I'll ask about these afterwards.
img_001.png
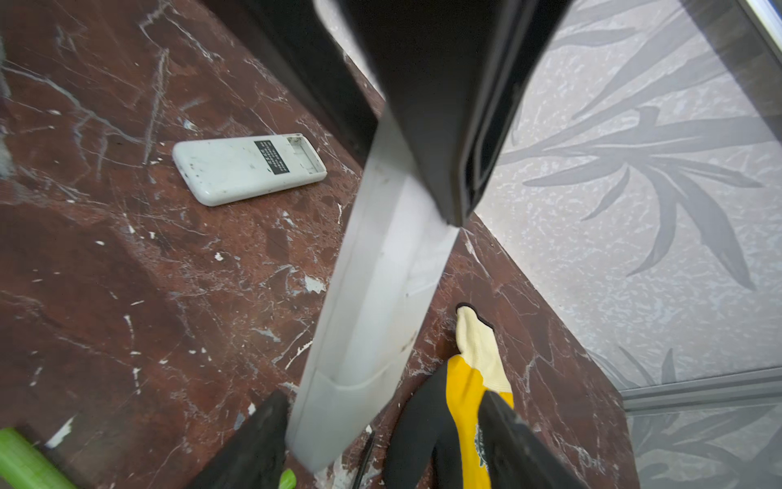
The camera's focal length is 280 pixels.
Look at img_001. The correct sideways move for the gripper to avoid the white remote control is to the right.
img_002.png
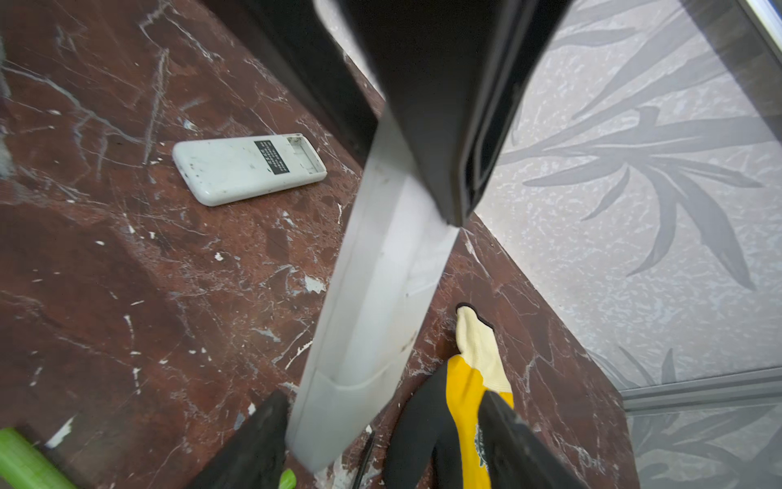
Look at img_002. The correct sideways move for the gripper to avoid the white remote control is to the right.
